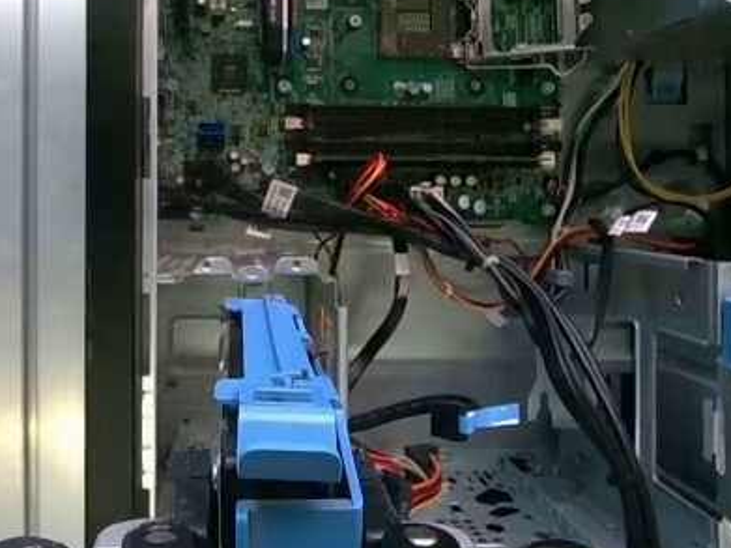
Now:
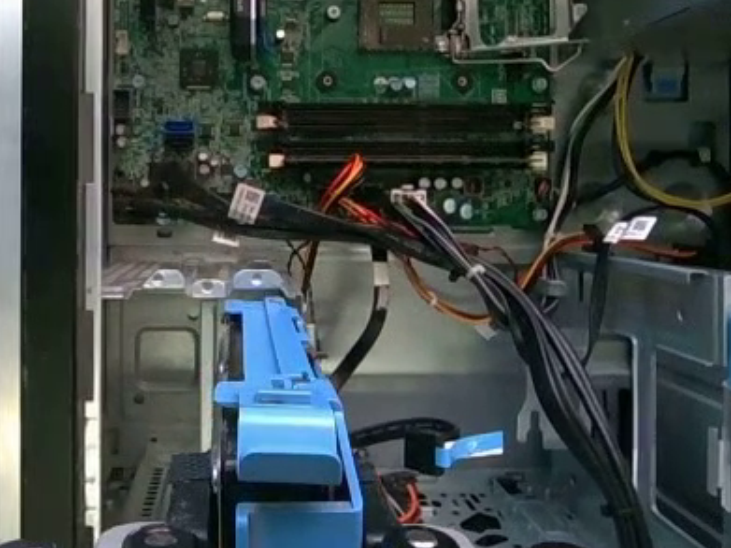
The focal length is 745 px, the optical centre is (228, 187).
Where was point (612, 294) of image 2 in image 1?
[616, 283]
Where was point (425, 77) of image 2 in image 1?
[440, 82]
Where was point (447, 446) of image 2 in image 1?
[470, 415]
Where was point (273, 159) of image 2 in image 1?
[300, 158]
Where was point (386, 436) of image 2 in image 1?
[408, 412]
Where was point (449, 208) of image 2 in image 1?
[464, 204]
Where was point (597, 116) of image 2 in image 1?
[601, 118]
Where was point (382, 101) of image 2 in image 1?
[400, 104]
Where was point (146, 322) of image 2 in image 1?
[179, 310]
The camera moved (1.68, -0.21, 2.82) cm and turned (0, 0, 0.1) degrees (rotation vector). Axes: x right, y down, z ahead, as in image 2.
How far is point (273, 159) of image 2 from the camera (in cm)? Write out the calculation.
In image 1: (300, 158)
Lens distortion: small
With the camera's turn undone = (300, 158) rotated by (0, 0, -0.1) degrees = (300, 158)
Shift in x = 300 − 273 = 27 px
Pixels from centre = 300 − 228 = 72 px
Depth = (focal length × move right − pixels from centre × move ahead) ÷ shift = (745 × 1.68 − 72 × 2.82) ÷ 27 = (1251.6 − 203.04) ÷ 27 = 1048.56 ÷ 27 = 38.8 cm
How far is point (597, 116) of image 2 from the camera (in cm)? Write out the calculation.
In image 1: (601, 118)
Lens distortion: small
With the camera's turn undone = (601, 118) rotated by (0, 0, -0.1) degrees = (601, 117)
Shift in x = 601 − 597 = 4 px, too small to triangulate
Depth ≈ 40.5 cm
